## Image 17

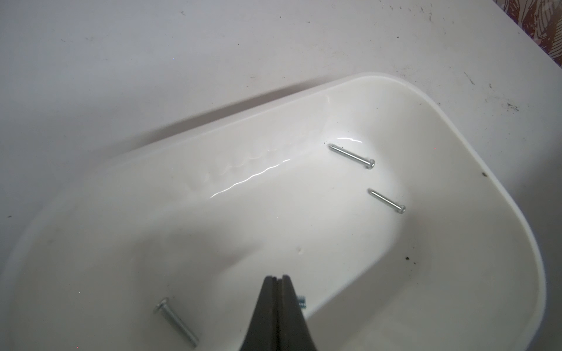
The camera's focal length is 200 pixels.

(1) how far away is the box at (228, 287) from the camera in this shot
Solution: 5 inches, roughly.
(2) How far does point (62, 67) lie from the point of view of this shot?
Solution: Around 7 inches.
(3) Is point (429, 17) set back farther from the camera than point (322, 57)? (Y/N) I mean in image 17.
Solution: Y.
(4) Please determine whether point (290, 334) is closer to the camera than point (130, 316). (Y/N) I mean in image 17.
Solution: Y.
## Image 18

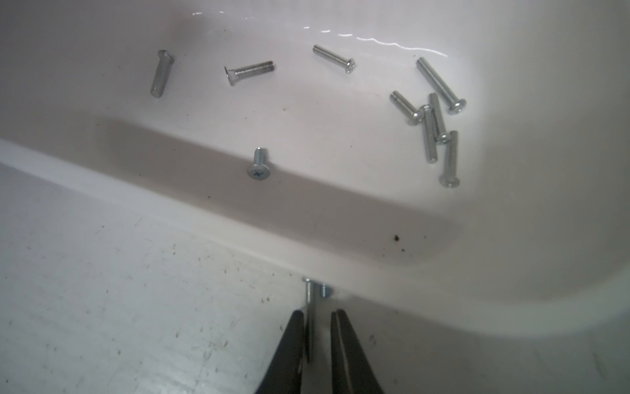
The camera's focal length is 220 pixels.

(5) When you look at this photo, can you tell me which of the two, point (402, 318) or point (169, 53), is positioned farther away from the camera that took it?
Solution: Point (169, 53) is farther.
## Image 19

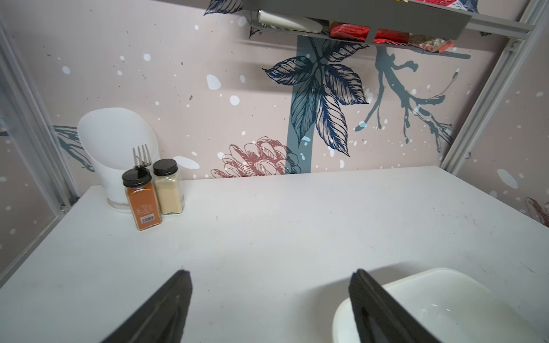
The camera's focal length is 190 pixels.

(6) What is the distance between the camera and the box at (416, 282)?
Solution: About 11 inches.
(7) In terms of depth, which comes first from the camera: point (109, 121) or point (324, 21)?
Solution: Point (324, 21) is closer.
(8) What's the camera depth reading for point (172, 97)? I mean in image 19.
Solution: Approximately 17 inches.
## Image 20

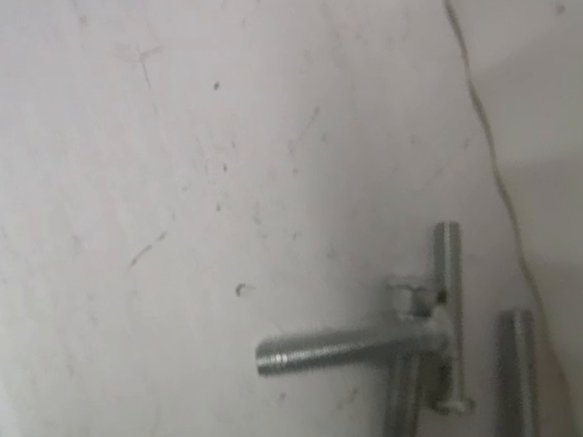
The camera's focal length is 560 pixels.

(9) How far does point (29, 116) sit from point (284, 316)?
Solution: About 2 inches.
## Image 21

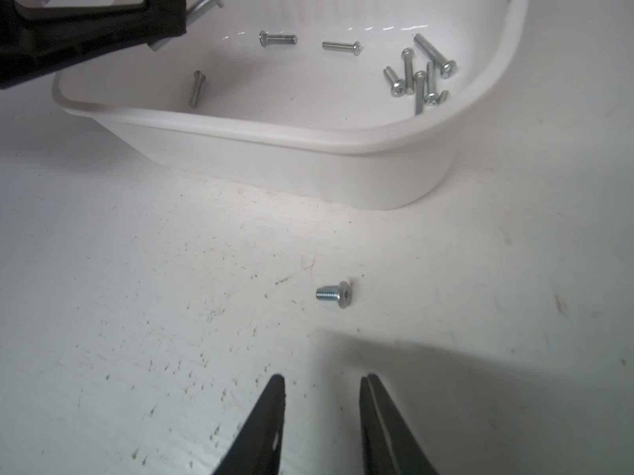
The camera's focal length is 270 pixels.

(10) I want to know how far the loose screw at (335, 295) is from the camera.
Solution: Maybe 5 inches.
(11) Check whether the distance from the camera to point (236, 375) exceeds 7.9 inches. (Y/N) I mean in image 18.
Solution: N.
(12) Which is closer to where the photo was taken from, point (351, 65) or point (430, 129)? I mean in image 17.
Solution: It's point (430, 129).
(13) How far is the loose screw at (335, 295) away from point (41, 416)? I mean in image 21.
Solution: Estimated: 7 inches.
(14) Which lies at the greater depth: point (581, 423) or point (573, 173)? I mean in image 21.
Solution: That would be point (573, 173).
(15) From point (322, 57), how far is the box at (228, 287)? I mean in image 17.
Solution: Somewhere around 10 inches.
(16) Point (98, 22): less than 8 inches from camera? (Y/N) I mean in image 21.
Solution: Y.
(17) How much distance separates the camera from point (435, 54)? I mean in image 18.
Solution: 6 inches.
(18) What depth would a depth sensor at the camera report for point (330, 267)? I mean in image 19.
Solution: Estimated at 14 inches.
